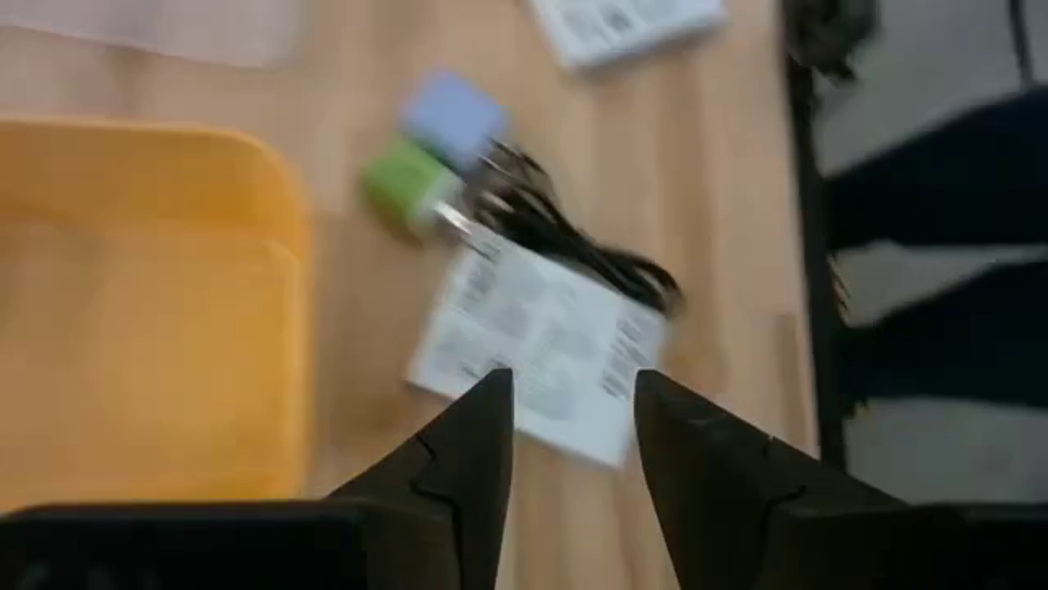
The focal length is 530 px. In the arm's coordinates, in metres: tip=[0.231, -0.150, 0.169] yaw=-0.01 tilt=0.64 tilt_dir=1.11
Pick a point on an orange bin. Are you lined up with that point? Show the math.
Orange bin: pixel (149, 295)
Going straight down, the gripper lands at: (450, 409)
Offset right in the picture ~ -0.134 m
Offset up in the picture ~ 0.049 m
Picture right, in the arm's axes = (cos(yaw), sin(yaw)) = (cos(-0.01), sin(-0.01)) = (1.000, -0.010)
Picture up, in the arm's axes = (-sin(yaw), cos(yaw)) = (0.010, 1.000)
Move = offset right * picture right + offset up * picture up = -0.134 * (1.000, -0.010) + 0.049 * (0.010, 1.000) = (-0.134, 0.050) m
Goal = tip + move = (0.231, -0.150) + (-0.134, 0.050) = (0.097, -0.100) m
Distance to move = sqrt((-0.134)**2 + 0.050**2) = 0.143 m
Lined up (within 0.02 m)? 0.143 >= 0.02, so no
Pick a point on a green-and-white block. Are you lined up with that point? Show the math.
Green-and-white block: pixel (418, 164)
Going straight down, the gripper lands at: (450, 409)
Offset right in the picture ~ -0.023 m
Offset up in the picture ~ 0.111 m
Picture right, in the arm's axes = (cos(yaw), sin(yaw)) = (cos(-0.01), sin(-0.01)) = (1.000, -0.010)
Picture up, in the arm's axes = (-sin(yaw), cos(yaw)) = (0.010, 1.000)
Move = offset right * picture right + offset up * picture up = -0.023 * (1.000, -0.010) + 0.111 * (0.010, 1.000) = (-0.022, 0.111) m
Goal = tip + move = (0.231, -0.150) + (-0.022, 0.111) = (0.209, -0.039) m
Distance to move = sqrt((-0.022)**2 + 0.111**2) = 0.113 m
Lined up (within 0.02 m)? 0.113 >= 0.02, so no
